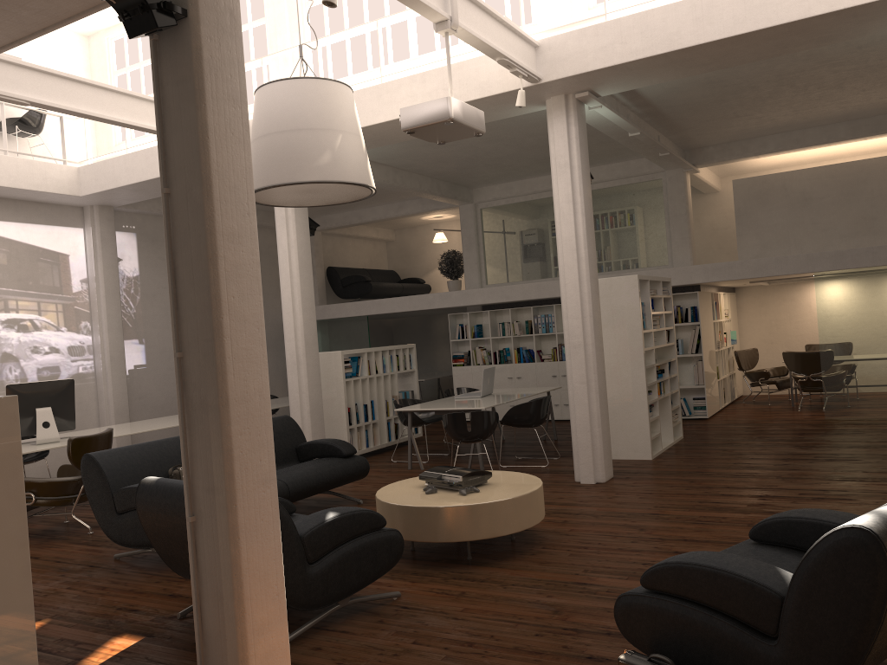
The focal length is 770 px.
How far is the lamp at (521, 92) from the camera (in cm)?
890.0
